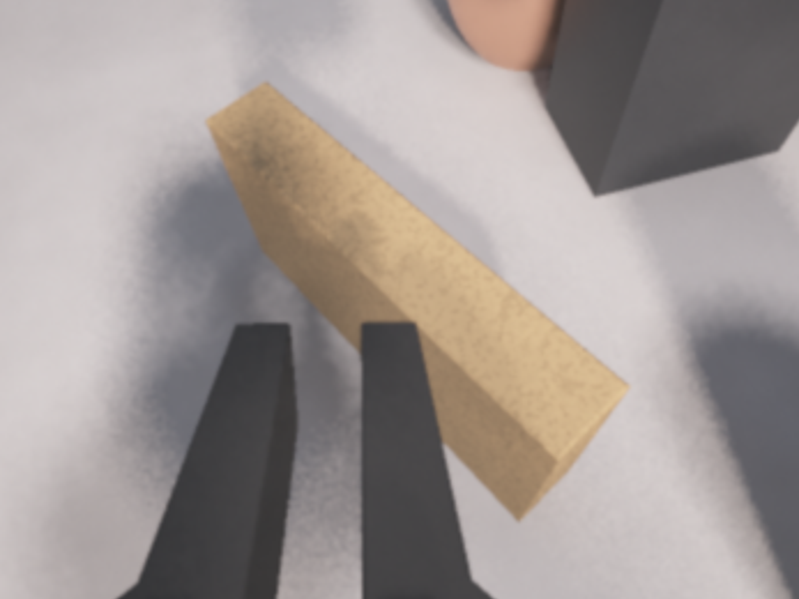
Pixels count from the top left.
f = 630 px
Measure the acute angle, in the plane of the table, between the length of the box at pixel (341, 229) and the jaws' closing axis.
50 deg
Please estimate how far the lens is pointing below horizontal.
62 deg
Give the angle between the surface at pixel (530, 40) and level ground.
77 deg
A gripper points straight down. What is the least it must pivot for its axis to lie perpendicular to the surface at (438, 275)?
0 deg
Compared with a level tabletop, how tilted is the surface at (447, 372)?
89 deg
